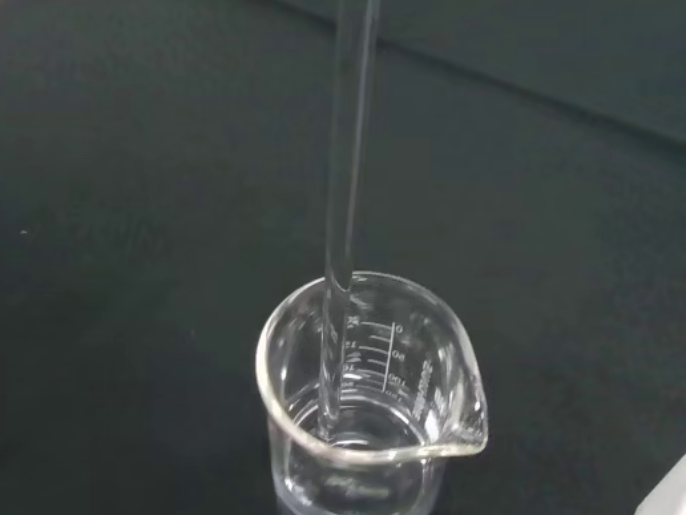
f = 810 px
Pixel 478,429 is 89 mm above the tabletop.
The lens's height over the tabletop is 315 mm.
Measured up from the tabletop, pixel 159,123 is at 0 mm.
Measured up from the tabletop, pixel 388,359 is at 51 mm.
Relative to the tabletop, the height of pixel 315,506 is 43 mm.
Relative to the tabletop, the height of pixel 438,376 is 69 mm.
